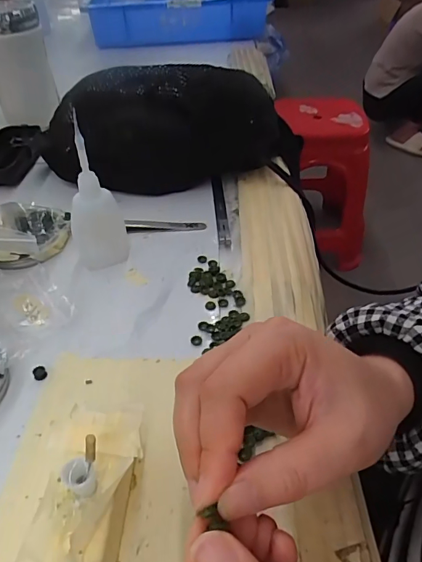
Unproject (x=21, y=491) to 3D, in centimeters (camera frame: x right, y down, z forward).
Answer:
(-10.5, 11.6, 23.5)

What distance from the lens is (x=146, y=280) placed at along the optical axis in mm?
361

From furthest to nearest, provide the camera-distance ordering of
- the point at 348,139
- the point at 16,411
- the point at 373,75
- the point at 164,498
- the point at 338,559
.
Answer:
the point at 373,75 > the point at 348,139 > the point at 16,411 > the point at 164,498 > the point at 338,559

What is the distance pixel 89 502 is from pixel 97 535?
0.015 meters

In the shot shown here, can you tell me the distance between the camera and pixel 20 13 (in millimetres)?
501

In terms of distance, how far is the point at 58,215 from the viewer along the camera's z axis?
401 mm

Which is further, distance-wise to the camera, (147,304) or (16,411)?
(147,304)

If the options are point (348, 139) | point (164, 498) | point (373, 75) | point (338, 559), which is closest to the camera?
point (338, 559)

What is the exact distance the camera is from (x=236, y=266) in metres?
0.370

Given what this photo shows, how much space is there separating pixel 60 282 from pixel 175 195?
167 mm

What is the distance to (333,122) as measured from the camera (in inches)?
53.68

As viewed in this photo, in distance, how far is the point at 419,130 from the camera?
222.7 centimetres

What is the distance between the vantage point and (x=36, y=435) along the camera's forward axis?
0.851ft

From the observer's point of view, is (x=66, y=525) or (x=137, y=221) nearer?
(x=66, y=525)

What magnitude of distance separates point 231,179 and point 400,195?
5.453 feet

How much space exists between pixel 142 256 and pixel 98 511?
231 millimetres

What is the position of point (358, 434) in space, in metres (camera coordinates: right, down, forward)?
(0.060, 0.062, 0.176)

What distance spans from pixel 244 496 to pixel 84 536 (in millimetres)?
80

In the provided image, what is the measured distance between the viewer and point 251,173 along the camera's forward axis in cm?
48.1

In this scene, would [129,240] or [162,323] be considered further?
[129,240]

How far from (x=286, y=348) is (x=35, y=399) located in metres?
0.179

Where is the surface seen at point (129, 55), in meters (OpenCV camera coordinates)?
(-0.179, -0.489, 0.951)

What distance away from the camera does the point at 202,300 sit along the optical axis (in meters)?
0.344
